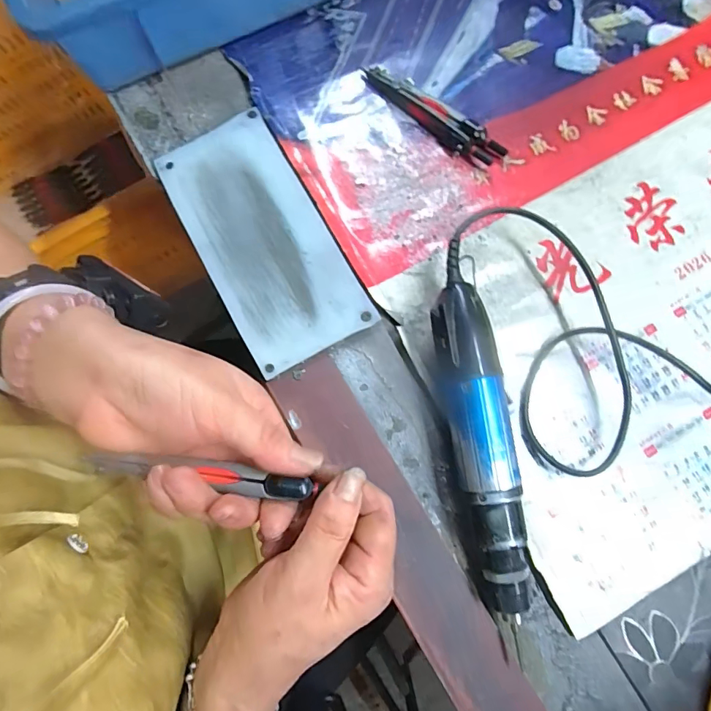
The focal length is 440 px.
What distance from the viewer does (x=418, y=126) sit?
35.9cm

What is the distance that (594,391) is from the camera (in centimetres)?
32.3

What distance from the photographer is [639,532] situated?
0.304 meters

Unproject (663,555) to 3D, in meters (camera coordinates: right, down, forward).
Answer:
(0.209, 0.136, 0.300)

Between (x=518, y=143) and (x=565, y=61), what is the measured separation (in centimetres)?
9.1

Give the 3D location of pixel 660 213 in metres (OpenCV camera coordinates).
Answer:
(0.240, -0.112, 0.348)

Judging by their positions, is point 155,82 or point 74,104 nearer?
point 155,82

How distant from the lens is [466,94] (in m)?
0.367

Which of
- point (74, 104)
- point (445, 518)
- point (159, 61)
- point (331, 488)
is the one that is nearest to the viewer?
point (331, 488)

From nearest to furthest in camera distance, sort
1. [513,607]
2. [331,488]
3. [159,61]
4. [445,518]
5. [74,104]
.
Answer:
1. [331,488]
2. [513,607]
3. [445,518]
4. [159,61]
5. [74,104]

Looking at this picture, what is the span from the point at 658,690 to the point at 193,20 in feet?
1.888

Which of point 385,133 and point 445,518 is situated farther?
point 385,133

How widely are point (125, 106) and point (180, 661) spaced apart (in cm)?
39.8

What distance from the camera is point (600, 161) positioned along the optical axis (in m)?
0.356

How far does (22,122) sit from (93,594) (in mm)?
797

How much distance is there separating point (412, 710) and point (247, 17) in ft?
3.231

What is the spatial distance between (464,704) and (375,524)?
16.5 cm

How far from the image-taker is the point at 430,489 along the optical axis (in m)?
0.309

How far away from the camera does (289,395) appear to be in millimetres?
318

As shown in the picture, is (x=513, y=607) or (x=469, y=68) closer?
(x=513, y=607)

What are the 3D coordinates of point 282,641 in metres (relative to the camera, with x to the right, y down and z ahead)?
(-0.033, 0.129, 0.200)

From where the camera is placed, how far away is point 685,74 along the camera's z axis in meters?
0.370

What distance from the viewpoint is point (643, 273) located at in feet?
1.112
